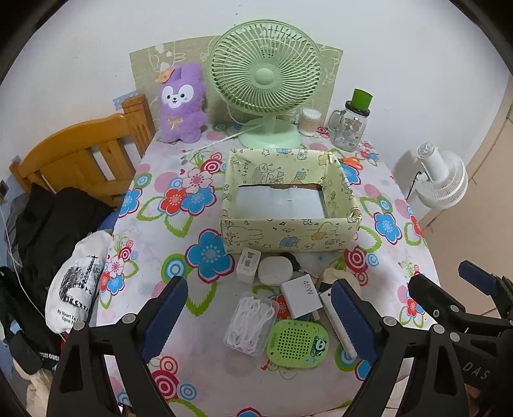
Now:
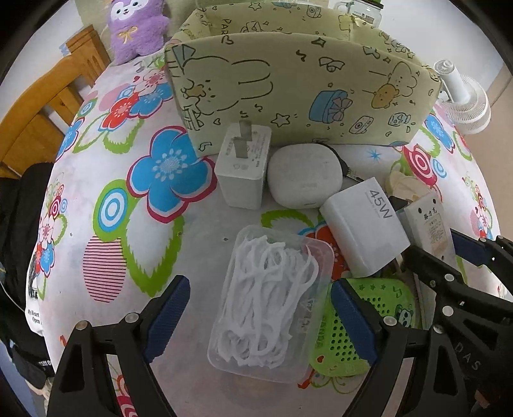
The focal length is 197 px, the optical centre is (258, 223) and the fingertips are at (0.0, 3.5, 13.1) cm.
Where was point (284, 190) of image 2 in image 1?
[263, 278]
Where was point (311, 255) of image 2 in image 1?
[272, 306]
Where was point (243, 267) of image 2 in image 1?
[242, 307]
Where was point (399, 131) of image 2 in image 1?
[334, 246]
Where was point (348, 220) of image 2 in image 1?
[290, 294]
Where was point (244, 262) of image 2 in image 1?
[243, 306]
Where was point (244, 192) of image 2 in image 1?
[246, 278]
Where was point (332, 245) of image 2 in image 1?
[283, 303]
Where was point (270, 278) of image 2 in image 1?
[253, 312]
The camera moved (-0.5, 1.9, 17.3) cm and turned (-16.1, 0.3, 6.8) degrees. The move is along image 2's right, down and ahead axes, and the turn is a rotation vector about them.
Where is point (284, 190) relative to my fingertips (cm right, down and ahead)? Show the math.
Same point in image 1: (263, 278)
Lens distortion: too large to triangulate
Estimated depth ~ 12.6 cm
Right of the camera = (x - centre x) * depth / focal length = (284 - 258) * 12.6 / 197 = 1.7 cm
Down from the camera = (y - centre y) * depth / focal length = (190 - 223) * 12.6 / 197 = -2.1 cm
Offset = (right, down, depth) - fingertips = (1.7, -2.1, 12.6) - (0.0, 3.5, 13.1) = (1.7, -5.6, -0.5) cm
Would closing now pinch that exact spot? no
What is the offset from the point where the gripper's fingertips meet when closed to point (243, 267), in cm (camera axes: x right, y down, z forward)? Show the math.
Same point in image 1: (242, 307)
Lens distortion: too large to triangulate
Estimated depth ~ 11.5 cm
Right of the camera = (x - centre x) * depth / focal length = (243 - 258) * 11.5 / 197 = -0.9 cm
Down from the camera = (y - centre y) * depth / focal length = (267 - 223) * 11.5 / 197 = 2.6 cm
Offset = (right, down, depth) - fingertips = (-0.9, 2.6, 11.5) - (0.0, 3.5, 13.1) = (-0.9, -0.9, -1.6) cm
Would closing now pinch that exact spot? maybe
